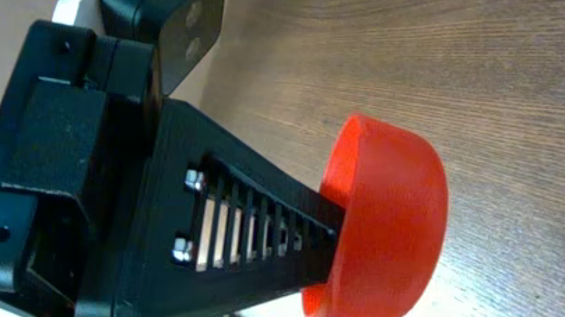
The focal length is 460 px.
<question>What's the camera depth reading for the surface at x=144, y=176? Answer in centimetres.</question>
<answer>12.5 centimeters</answer>
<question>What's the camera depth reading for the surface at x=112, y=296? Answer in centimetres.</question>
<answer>10.9 centimeters</answer>
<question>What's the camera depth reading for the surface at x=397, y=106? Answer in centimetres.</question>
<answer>33.0 centimeters</answer>
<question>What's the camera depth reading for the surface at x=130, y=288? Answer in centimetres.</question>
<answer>11.1 centimeters</answer>
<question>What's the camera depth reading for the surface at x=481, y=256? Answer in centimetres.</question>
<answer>23.8 centimeters</answer>
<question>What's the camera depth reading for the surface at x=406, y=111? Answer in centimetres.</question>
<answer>32.1 centimeters</answer>
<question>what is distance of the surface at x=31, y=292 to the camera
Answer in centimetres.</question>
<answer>9.7 centimeters</answer>
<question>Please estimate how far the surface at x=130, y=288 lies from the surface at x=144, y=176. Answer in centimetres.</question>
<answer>3.1 centimeters</answer>
